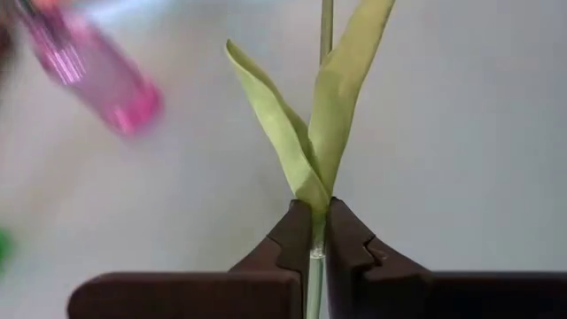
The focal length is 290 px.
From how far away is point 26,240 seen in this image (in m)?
0.27

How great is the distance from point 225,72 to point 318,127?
0.24 meters

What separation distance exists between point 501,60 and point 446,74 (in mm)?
49

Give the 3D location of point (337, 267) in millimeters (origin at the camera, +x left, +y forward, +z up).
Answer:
(-13, 71, -26)

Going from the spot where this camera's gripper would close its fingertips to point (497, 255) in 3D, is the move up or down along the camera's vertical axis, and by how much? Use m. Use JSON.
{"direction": "down", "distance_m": 0.043}

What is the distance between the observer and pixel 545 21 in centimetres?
26.3

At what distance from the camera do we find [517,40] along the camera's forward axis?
26.0cm

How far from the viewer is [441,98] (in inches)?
9.78

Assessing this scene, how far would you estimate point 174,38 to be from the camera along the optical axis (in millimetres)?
365

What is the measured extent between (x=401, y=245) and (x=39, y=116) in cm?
43.0

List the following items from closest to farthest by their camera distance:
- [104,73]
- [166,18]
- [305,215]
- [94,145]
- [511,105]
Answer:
[305,215], [511,105], [104,73], [94,145], [166,18]

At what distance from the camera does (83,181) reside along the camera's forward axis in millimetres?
289

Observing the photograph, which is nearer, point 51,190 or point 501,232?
point 501,232

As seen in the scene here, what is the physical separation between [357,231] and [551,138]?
0.23 m

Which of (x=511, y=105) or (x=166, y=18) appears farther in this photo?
(x=166, y=18)

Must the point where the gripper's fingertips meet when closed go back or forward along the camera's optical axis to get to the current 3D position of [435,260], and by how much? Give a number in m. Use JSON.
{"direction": "forward", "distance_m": 0.084}

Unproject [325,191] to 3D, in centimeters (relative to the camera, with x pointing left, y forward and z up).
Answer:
(-1.5, 10.6, -1.1)

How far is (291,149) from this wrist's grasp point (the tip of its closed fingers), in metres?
0.03

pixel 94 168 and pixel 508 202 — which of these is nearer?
pixel 508 202

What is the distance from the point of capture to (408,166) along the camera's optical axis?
0.745 feet

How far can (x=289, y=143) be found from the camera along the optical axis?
0.11 meters

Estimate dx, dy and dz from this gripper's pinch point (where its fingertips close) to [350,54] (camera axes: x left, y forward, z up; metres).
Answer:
(-0.016, 0.005, 0.062)

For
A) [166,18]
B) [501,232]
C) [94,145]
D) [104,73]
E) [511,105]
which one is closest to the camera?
[501,232]

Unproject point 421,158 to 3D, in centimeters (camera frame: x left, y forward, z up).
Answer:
(-10.8, 22.8, 0.3)

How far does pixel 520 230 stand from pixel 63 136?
17.35 inches

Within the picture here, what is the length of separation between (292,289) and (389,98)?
9.97 inches

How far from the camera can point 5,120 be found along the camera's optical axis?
0.36 meters
